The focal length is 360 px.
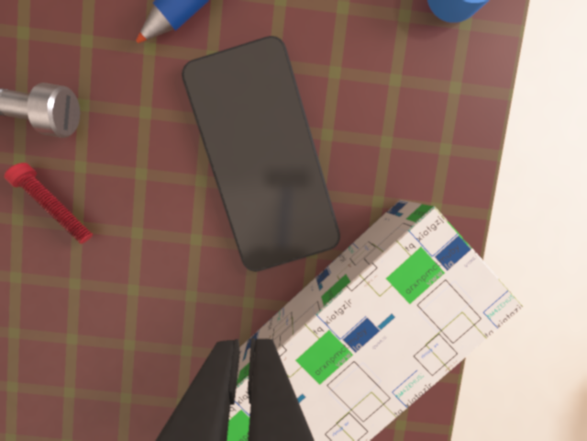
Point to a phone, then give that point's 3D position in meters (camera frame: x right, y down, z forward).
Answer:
(261, 152), at (-0.020, -0.043, 0.229)

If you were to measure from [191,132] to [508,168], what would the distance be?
1.03 meters

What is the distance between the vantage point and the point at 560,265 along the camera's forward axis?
1.05 metres

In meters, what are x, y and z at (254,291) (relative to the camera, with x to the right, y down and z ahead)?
(-0.027, 0.049, 0.248)

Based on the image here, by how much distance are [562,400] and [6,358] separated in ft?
4.60

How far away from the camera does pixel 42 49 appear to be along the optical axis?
0.23 meters

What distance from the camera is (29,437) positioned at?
0.845ft

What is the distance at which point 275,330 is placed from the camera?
221mm

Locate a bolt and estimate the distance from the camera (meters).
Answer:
(46,199), 0.227 meters

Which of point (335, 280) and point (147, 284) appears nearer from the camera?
point (335, 280)

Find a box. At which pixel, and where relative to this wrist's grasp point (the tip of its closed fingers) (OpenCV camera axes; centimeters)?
(381, 325), offset (6.6, 0.6, 4.8)

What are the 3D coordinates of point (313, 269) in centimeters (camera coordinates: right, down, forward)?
(1.4, 3.4, 24.7)

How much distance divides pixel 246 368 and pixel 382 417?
3.14 inches

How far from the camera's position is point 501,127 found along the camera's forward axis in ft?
0.78

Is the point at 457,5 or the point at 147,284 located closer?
the point at 457,5

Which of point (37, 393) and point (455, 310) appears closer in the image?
point (455, 310)

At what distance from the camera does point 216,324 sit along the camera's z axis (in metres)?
0.25

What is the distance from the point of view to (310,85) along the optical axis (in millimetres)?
233

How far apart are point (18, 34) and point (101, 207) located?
0.12m

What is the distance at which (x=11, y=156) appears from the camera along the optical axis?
0.23 metres
